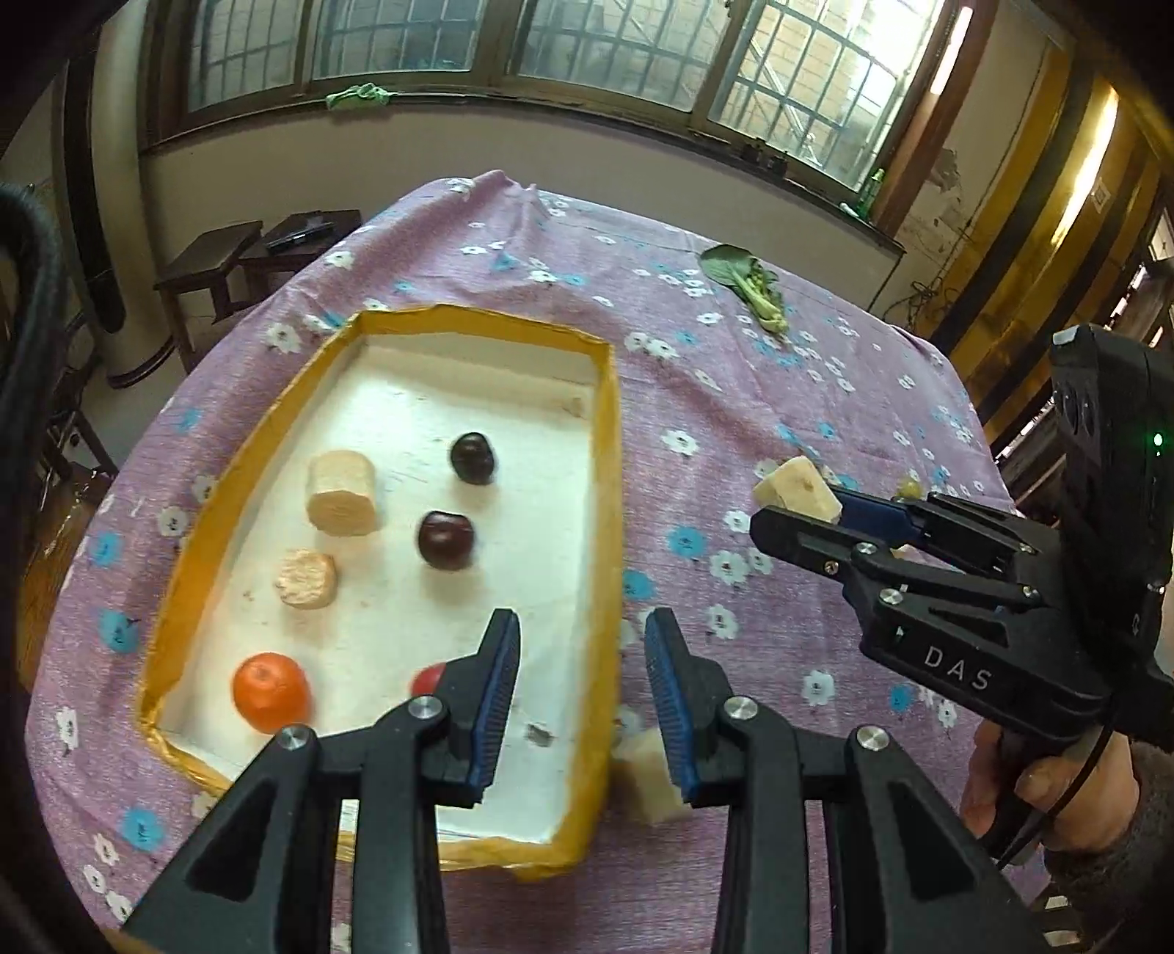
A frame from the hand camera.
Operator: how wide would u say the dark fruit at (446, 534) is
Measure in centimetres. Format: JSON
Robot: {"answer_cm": 2.7}
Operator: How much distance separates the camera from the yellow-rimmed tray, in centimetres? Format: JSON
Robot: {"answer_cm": 27.6}
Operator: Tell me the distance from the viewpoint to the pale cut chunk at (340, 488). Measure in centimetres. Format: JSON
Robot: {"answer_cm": 19.0}
